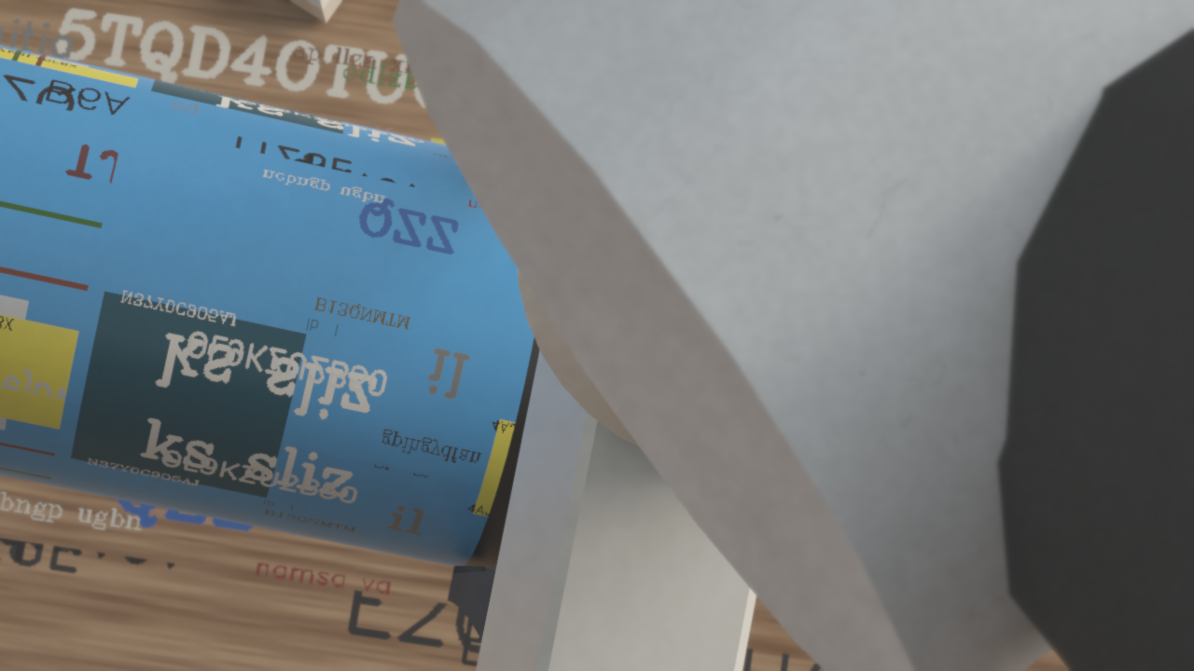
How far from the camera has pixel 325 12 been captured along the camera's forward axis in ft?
2.44

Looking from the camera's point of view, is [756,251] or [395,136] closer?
[756,251]

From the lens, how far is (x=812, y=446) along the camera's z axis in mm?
178

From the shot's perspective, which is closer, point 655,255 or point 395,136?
point 655,255

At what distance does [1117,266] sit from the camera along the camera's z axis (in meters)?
0.17

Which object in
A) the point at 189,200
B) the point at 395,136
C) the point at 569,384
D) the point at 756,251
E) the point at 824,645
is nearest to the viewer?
the point at 756,251

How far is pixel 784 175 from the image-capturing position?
0.18m

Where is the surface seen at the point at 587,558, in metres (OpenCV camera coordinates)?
(-0.001, 0.026, 0.322)

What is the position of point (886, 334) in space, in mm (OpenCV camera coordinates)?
(19, 0, 178)

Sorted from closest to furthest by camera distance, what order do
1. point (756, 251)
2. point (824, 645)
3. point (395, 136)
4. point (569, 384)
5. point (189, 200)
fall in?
point (756, 251)
point (824, 645)
point (569, 384)
point (189, 200)
point (395, 136)

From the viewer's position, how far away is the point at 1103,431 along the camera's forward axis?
0.17 m

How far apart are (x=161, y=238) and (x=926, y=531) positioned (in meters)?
0.30

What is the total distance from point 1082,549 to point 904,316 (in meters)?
0.02

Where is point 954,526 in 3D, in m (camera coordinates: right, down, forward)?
(0.024, 0.013, 0.184)

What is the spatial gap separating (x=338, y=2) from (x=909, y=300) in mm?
586

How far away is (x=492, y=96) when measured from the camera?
0.20m

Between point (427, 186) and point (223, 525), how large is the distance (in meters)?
0.26

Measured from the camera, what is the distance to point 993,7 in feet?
0.59

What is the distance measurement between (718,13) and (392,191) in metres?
0.30

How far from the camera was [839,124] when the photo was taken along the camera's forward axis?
179 mm

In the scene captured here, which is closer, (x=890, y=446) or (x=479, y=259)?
(x=890, y=446)

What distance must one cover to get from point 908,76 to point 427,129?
0.57 meters

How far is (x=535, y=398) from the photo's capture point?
0.37 metres
